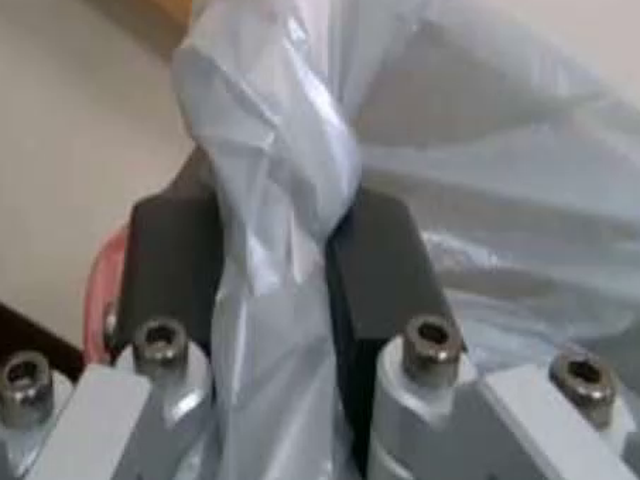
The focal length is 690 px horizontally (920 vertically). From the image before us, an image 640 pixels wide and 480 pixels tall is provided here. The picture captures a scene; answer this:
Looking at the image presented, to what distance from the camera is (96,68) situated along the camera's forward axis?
11.43 inches

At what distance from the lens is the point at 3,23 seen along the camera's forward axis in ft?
0.896

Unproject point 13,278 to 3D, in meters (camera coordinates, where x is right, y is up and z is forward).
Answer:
(-0.153, -0.015, 0.328)

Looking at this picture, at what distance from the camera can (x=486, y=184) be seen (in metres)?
0.166

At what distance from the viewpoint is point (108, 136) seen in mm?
306

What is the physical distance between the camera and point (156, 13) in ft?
0.929

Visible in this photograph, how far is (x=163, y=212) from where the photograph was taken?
12.2 centimetres

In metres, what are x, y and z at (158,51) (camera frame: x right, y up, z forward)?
(-0.070, 0.062, 0.292)

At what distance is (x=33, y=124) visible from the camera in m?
0.296

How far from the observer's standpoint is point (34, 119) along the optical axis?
0.294 m

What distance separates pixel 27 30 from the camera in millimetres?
276

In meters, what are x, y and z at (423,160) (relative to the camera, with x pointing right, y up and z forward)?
(0.022, 0.014, 0.162)
